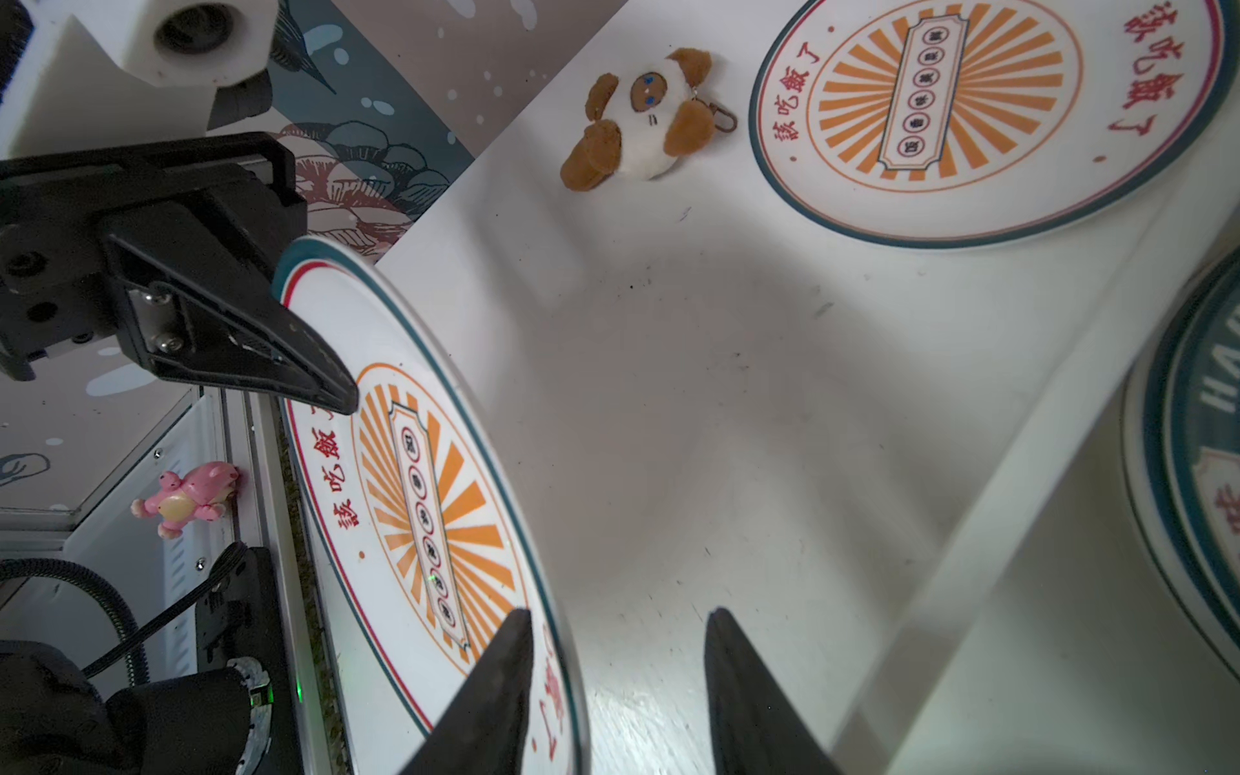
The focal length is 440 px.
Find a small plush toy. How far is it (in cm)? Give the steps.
Position in the image: (651, 119)
Endpoints: (621, 76), (655, 175)
Apparent size = √((655 − 621)² + (175 − 76)²) = 105 px
True size ≈ 6.4 cm
Distance from the camera = focal length × true size / apparent size = 440 × 6.4 / 105 = 26.8 cm
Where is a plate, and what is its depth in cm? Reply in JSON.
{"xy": [949, 124], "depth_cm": 20.7}
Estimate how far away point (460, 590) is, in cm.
14.1
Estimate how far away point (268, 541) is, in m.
0.33
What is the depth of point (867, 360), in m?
0.20
